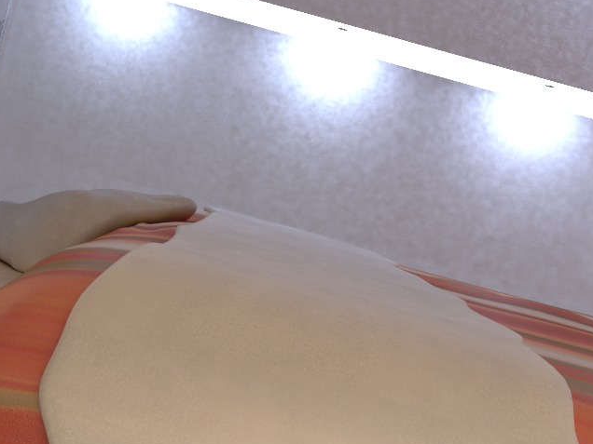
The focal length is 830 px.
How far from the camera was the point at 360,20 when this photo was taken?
3.54 metres

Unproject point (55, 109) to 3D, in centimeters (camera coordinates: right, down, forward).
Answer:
(-109, -51, 371)

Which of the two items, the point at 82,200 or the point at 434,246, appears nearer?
the point at 82,200

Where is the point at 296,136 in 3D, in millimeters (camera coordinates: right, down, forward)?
(-3, -389, 3765)

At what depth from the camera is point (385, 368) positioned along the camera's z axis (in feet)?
2.52

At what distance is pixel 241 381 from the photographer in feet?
2.34

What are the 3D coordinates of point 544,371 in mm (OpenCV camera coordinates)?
(246, 150, 835)

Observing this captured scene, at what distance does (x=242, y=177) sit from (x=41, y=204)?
2.01 metres

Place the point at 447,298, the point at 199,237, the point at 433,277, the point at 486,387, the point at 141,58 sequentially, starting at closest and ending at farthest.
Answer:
1. the point at 486,387
2. the point at 199,237
3. the point at 447,298
4. the point at 433,277
5. the point at 141,58

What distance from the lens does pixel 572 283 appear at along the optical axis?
12.6ft

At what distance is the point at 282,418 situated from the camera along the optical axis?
70 cm

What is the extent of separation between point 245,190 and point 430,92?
95 centimetres

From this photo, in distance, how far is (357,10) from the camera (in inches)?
139

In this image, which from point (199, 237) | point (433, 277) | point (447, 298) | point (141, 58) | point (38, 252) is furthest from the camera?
point (141, 58)

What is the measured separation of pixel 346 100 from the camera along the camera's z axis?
3.77 meters

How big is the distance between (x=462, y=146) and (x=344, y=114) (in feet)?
1.83

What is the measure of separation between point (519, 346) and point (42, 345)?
503 mm

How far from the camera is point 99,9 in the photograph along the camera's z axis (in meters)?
3.70

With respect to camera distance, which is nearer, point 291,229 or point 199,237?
point 199,237

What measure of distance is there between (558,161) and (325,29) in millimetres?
1220

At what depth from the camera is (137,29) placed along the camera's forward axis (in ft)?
12.2

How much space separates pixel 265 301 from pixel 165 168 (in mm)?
3009

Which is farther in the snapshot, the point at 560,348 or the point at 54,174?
the point at 54,174
